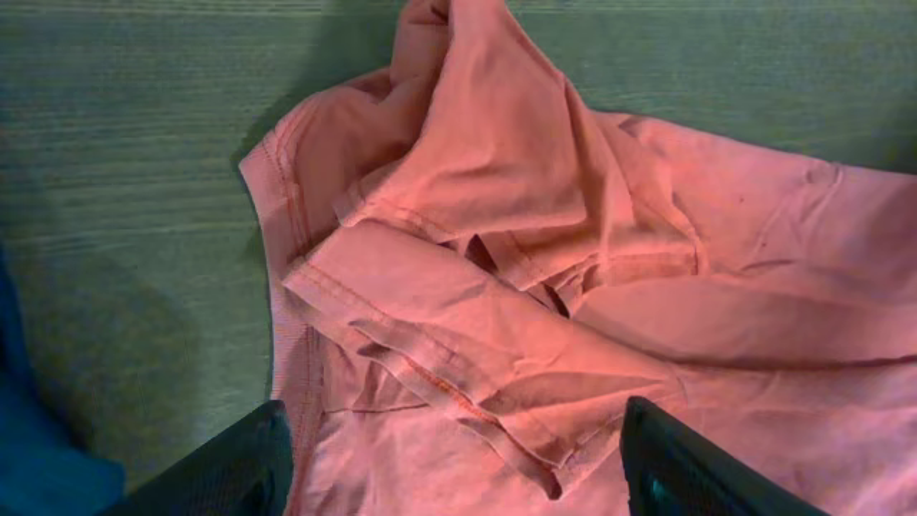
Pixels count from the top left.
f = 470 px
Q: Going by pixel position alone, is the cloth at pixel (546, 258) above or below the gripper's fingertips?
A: above
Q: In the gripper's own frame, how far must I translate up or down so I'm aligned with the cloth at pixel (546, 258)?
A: 1.2 inches down
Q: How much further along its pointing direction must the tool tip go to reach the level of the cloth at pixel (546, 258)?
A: 5.4 inches
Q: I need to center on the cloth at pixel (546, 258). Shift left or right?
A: right
